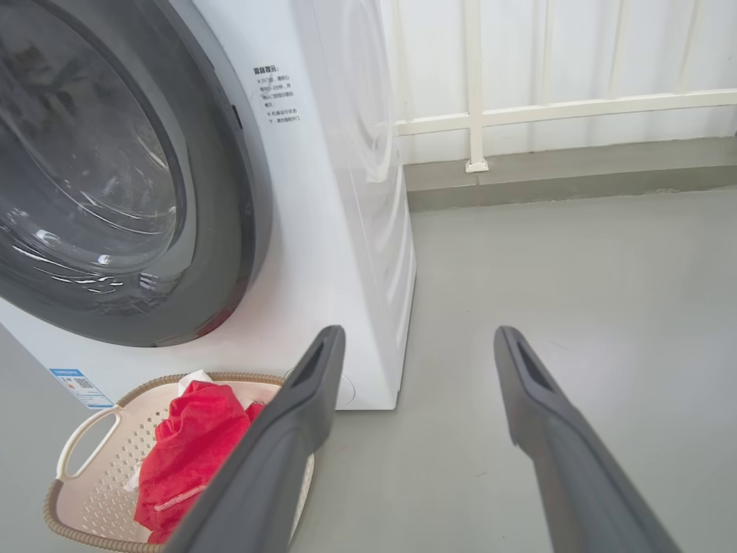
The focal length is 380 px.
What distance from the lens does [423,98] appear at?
4.415ft

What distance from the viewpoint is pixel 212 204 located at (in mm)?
397

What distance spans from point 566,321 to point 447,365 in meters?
0.275

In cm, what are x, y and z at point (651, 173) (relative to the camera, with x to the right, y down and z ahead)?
(87.7, -32.6, 109.4)

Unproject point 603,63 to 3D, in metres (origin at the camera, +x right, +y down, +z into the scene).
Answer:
(0.750, -0.688, 1.163)

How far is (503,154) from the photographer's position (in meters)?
1.427

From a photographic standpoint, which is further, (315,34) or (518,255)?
(518,255)

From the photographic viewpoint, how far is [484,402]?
624mm

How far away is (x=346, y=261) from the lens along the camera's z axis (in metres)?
0.460

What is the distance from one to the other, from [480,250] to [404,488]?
0.697 metres

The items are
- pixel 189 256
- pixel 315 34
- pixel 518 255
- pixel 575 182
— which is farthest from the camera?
pixel 575 182

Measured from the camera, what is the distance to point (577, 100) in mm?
1233

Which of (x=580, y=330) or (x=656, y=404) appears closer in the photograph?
(x=656, y=404)

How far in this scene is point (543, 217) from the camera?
113.4cm

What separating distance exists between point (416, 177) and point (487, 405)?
0.961 m

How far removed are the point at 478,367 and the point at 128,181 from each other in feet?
2.012

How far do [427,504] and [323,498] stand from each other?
15.7 centimetres

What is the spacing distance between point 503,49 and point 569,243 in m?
0.703

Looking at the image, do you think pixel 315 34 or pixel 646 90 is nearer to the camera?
pixel 315 34

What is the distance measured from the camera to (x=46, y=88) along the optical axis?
1.412 ft

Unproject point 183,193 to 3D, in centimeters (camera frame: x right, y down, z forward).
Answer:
(-18.8, -8.4, 40.9)

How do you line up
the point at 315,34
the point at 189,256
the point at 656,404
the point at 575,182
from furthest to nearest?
the point at 575,182 → the point at 656,404 → the point at 189,256 → the point at 315,34

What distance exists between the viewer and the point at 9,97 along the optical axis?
0.450m
